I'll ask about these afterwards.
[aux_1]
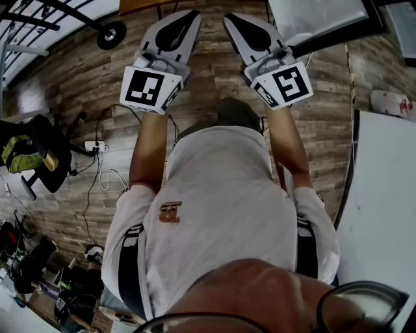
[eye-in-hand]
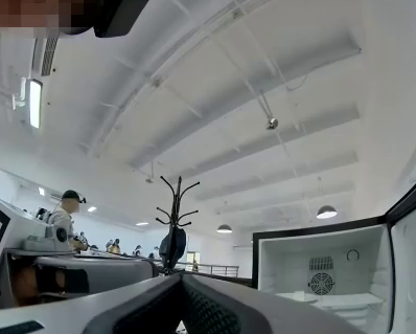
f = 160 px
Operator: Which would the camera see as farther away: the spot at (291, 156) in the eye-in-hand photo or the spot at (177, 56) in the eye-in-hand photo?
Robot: The spot at (291, 156) in the eye-in-hand photo.
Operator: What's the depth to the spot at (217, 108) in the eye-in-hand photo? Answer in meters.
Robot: 3.40m.
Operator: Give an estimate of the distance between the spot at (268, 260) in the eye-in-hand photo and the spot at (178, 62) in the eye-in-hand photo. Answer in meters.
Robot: 2.85m.
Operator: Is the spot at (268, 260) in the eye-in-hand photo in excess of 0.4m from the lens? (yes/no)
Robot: Yes.
